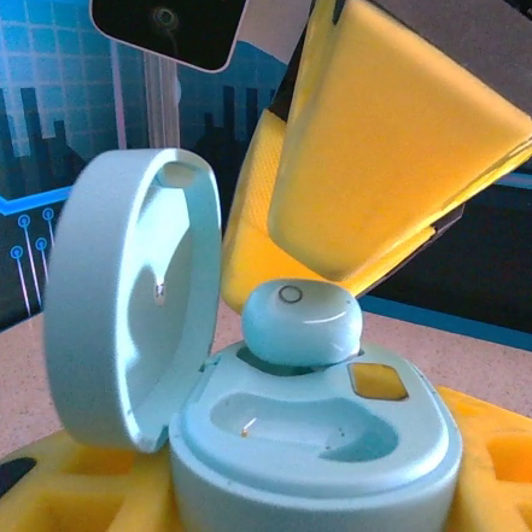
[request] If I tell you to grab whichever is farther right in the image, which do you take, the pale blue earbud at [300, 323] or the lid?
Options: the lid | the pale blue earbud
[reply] the pale blue earbud
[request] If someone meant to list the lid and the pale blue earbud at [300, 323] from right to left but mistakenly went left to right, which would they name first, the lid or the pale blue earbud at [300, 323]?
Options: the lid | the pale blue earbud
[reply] the lid
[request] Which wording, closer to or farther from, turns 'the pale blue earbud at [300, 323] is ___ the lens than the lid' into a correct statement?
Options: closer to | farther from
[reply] farther from
